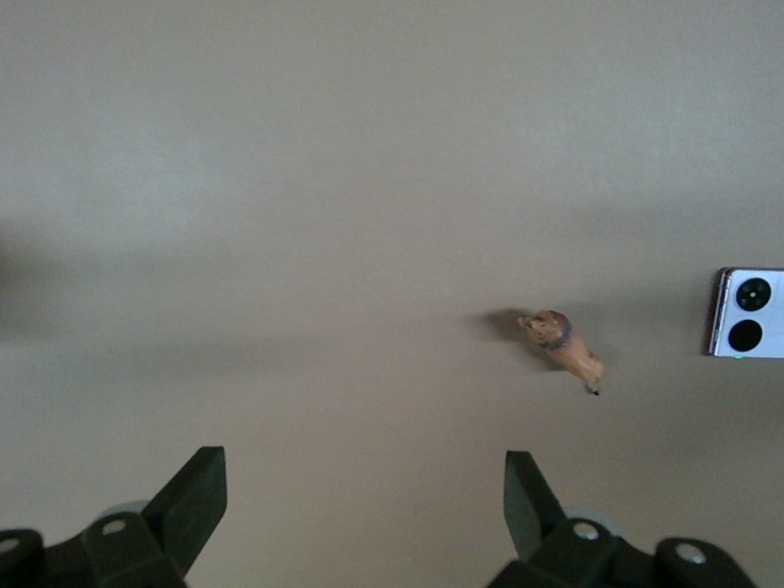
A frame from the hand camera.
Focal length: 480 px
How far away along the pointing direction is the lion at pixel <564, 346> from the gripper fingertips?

23.2 cm

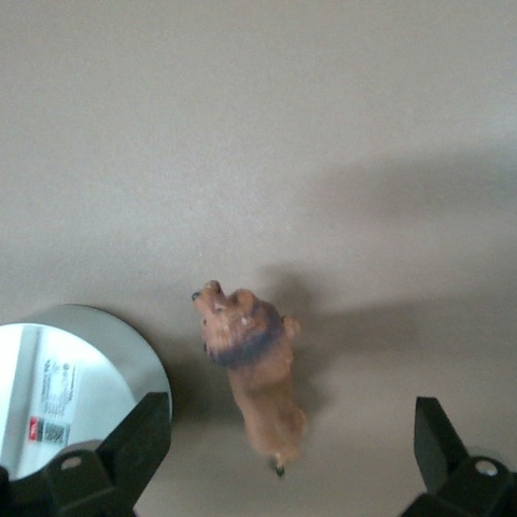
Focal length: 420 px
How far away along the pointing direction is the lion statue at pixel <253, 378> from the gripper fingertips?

1.8 cm

